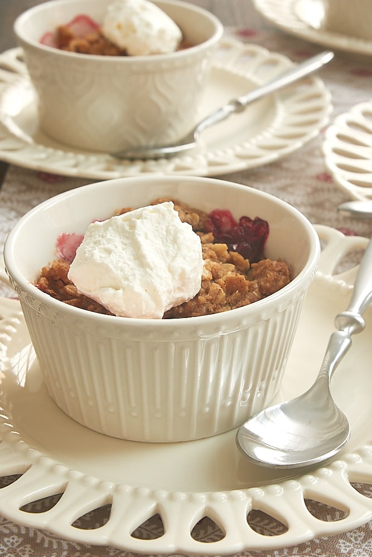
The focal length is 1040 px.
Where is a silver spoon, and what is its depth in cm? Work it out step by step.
Location: (227, 111)
Opposite edges: (117, 157), (333, 54)
Apparent size = √((333 − 117)² + (157 − 54)²) = 239 px
Physical size ≈ 11.9 cm
Depth = focal length × physical size ÷ apparent size = 1040 × 11.9 ÷ 239 = 51.8 cm
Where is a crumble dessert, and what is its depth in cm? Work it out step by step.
Location: (220, 265)
Opposite edges: (35, 283), (285, 263)
Apparent size = √((285 − 35)² + (283 − 263)²) = 251 px
Physical size ≈ 8.0 cm
Depth = focal length × physical size ÷ apparent size = 1040 × 8.0 ÷ 251 = 33.1 cm
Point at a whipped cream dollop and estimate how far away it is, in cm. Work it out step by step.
Location: (139, 262)
Opposite edges: (68, 274), (201, 252)
Apparent size = √((201 − 68)² + (274 − 252)²) = 135 px
Physical size ≈ 4.0 cm
Depth = focal length × physical size ÷ apparent size = 1040 × 4.0 ÷ 135 = 30.8 cm
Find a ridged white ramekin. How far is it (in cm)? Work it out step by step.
Location: (160, 350)
Opposite edges: (24, 314), (294, 330)
Apparent size = √((294 − 24)² + (330 − 314)²) = 270 px
Physical size ≈ 8.1 cm
Depth = focal length × physical size ÷ apparent size = 1040 × 8.1 ÷ 270 = 31.2 cm
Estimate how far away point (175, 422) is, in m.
0.309
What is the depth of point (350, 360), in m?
0.346
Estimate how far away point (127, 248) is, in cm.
31.0
